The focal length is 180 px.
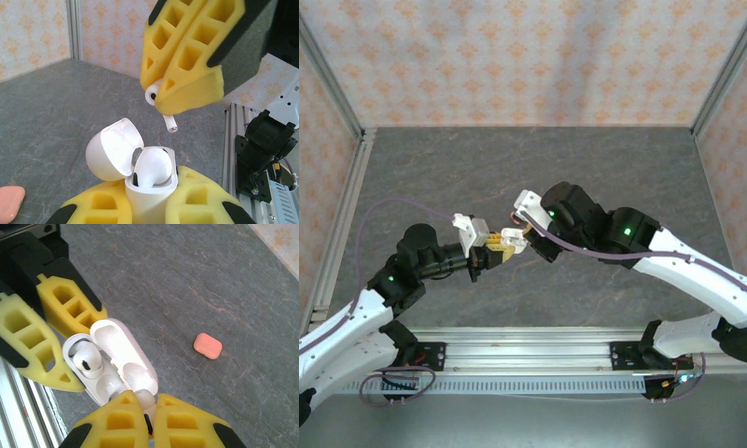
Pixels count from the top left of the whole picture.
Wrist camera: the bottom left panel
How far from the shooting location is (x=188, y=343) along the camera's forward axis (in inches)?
16.09

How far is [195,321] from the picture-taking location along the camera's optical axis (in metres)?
0.430

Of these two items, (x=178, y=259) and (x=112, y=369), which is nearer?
(x=112, y=369)

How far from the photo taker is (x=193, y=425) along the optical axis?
7.0 centimetres

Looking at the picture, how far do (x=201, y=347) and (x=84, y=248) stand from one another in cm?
37.6

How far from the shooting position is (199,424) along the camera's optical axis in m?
0.065

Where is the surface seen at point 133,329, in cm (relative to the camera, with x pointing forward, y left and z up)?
(40.2, 3.9, 1.2)

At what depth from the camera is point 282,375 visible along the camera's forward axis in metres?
0.414

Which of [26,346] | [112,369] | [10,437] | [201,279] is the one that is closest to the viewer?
[26,346]

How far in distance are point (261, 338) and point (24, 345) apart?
1.573ft

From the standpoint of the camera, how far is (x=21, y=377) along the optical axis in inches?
13.24

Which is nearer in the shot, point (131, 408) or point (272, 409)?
point (131, 408)

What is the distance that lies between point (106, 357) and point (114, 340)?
0.046 ft

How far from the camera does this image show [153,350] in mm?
392

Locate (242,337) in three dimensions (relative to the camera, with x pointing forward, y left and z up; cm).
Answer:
(43.4, -21.8, -0.6)

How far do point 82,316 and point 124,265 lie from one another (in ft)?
1.244

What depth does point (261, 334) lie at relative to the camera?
44.4 cm

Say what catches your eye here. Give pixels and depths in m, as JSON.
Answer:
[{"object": "held earbud", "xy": [145, 400], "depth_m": 0.084}, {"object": "grey table", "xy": [196, 280], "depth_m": 0.472}, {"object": "seated earbud", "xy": [84, 359], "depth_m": 0.099}, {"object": "pink pebble-shaped case", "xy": [208, 345], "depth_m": 0.392}]
